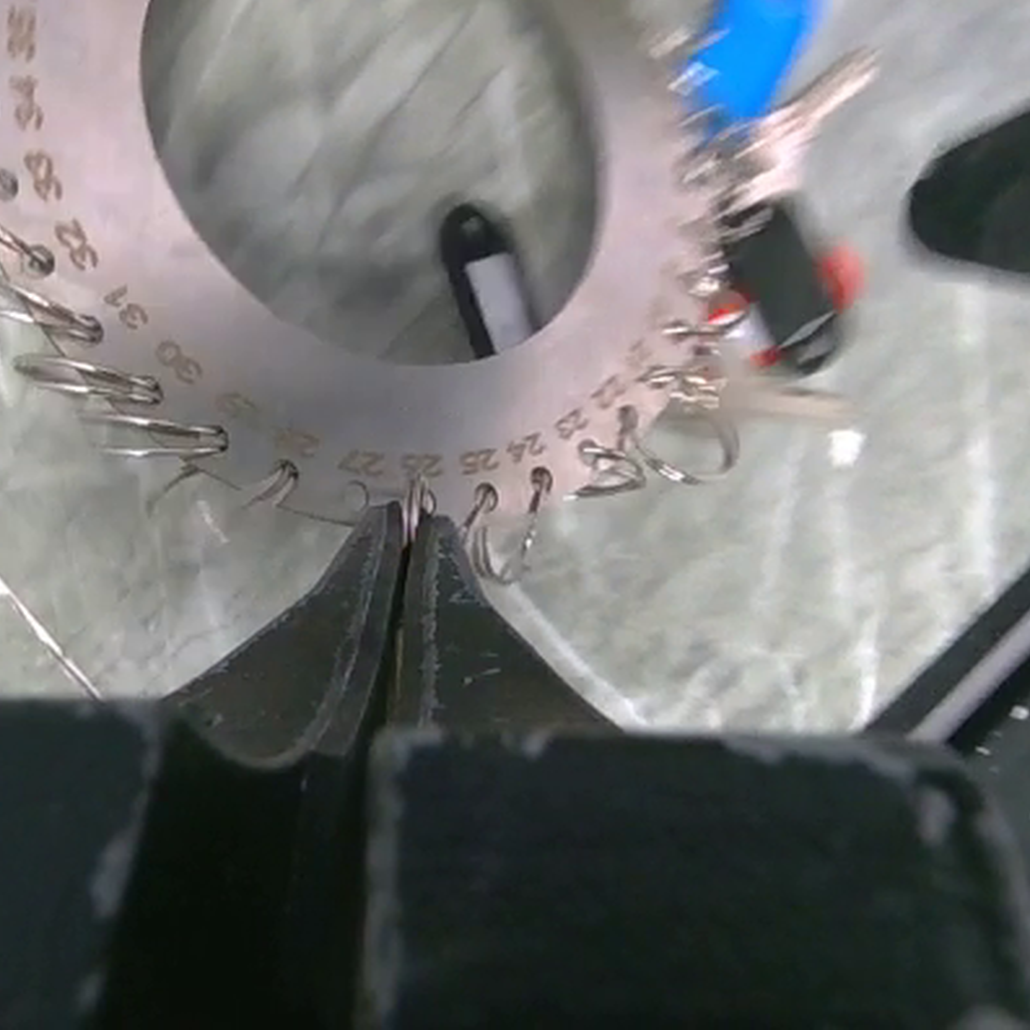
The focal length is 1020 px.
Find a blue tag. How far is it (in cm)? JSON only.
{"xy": [766, 11], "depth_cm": 22.1}
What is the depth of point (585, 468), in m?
0.200
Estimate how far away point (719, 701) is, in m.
0.252
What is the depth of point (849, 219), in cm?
24.8
